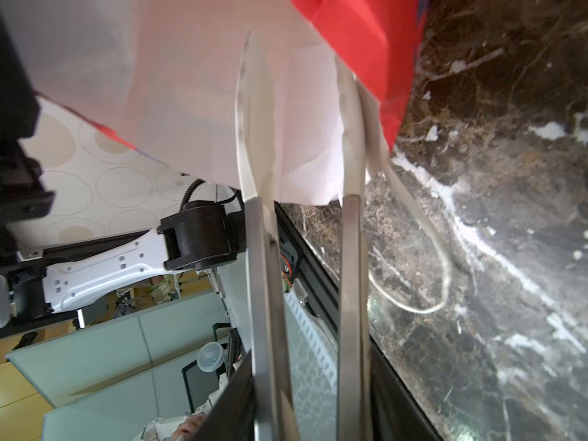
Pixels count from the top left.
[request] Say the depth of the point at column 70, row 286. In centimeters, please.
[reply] Approximately 38.3 cm.
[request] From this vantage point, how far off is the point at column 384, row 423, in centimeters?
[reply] Approximately 6.3 cm.
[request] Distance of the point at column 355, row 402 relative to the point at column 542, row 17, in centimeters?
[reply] Approximately 18.2 cm.
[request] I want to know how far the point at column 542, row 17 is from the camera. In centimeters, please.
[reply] Approximately 11.1 cm.
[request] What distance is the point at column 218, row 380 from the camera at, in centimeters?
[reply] Approximately 231.3 cm.
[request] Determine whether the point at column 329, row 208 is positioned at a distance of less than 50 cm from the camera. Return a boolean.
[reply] True
